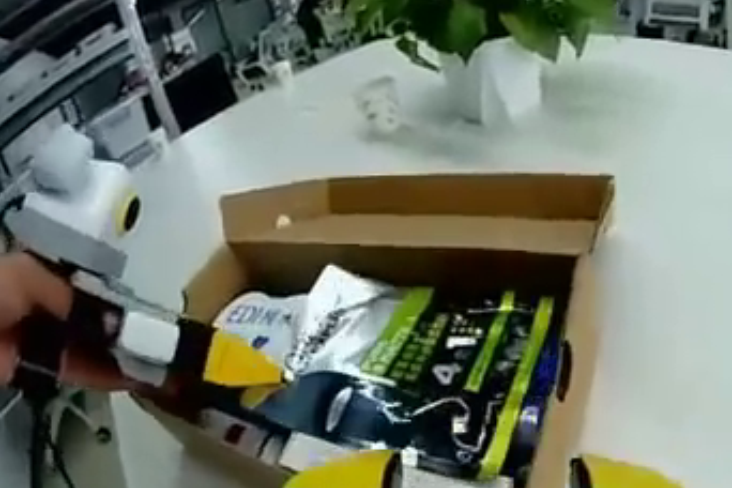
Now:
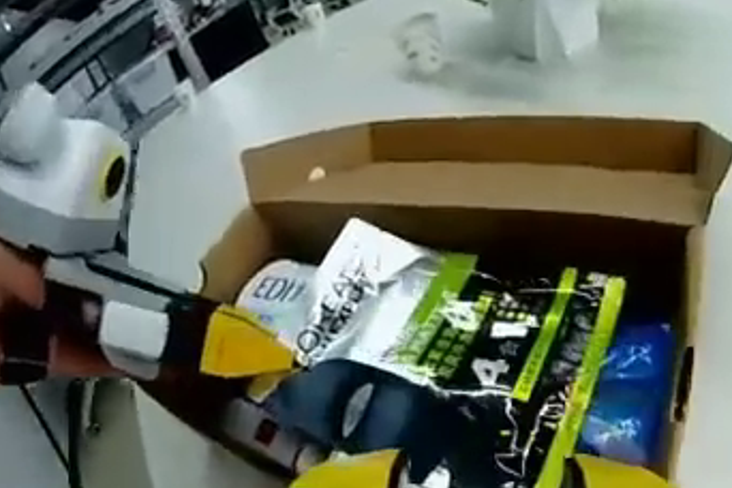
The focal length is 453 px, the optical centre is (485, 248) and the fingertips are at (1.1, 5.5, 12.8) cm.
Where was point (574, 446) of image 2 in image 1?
[514, 426]
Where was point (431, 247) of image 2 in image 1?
[393, 282]
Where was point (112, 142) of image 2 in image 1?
[131, 183]
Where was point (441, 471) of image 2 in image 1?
[410, 450]
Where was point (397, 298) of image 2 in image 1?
[367, 322]
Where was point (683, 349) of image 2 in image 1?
[563, 348]
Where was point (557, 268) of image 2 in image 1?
[498, 292]
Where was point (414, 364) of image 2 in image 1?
[384, 372]
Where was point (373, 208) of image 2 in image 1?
[330, 246]
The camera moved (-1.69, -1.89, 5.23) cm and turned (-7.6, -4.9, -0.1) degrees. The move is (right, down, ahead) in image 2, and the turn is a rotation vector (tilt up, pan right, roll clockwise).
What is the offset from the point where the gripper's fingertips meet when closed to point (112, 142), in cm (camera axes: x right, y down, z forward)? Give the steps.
In image 1: (131, 183)
Lens distortion: too large to triangulate
Depth by eye ≈ 15.9 cm
Right of the camera ≈ -18.1 cm
Down from the camera ≈ -5.2 cm
From the fingertips = (right, down, depth) - fingertips = (-18.1, -5.2, 15.9) - (1.1, 5.5, 12.8) = (-19.2, -10.7, 3.1) cm
Between the fingers? no
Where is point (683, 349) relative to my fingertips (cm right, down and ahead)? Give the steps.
In image 1: (563, 348)
Lens distortion: too large to triangulate
Depth by eye ≈ 14.5 cm
Right of the camera ≈ 6.9 cm
Down from the camera ≈ 3.5 cm
From the fingertips = (right, down, depth) - fingertips = (6.9, 3.5, 14.5) - (1.1, 5.5, 12.8) = (5.8, -2.0, 1.7) cm
Between the fingers? no
